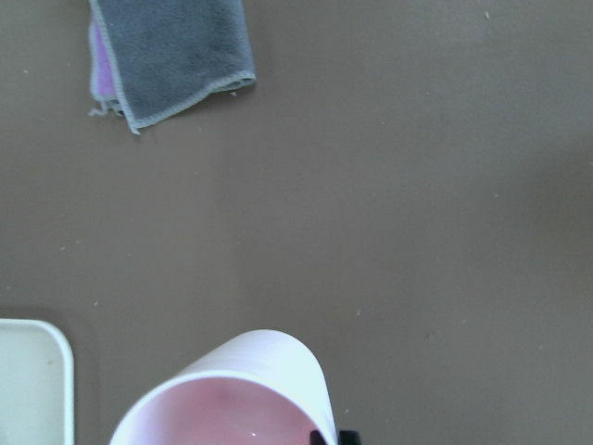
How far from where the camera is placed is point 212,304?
31.6cm

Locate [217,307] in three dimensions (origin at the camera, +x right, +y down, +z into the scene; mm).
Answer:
(-59, 64, 316)

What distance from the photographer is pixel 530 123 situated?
0.275 meters

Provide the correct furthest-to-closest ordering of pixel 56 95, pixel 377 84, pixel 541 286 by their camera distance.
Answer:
pixel 56 95 → pixel 377 84 → pixel 541 286

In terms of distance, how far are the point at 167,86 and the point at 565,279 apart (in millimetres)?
304

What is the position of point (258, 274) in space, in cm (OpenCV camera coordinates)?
(-2.8, 3.9, 31.0)

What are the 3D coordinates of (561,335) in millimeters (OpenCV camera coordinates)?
(165, 71, 267)

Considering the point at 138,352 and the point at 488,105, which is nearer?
the point at 488,105

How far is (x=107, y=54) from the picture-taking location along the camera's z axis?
333mm

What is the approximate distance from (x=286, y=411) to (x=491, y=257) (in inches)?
6.44

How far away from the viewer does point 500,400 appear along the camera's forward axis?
273 mm

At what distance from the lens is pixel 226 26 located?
0.309 m

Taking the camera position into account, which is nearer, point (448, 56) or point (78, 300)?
point (448, 56)

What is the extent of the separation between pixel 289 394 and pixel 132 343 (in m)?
0.220

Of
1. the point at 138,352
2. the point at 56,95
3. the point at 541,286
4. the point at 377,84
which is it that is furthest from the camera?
the point at 56,95

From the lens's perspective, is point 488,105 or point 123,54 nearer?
point 488,105

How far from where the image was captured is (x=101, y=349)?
13.16 inches

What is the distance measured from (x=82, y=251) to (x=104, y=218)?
0.032 m

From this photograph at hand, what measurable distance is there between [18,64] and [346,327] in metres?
0.345

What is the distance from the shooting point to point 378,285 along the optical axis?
0.957 feet

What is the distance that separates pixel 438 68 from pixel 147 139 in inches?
8.63

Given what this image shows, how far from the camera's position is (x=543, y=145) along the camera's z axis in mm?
273

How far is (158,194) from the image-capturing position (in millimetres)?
329
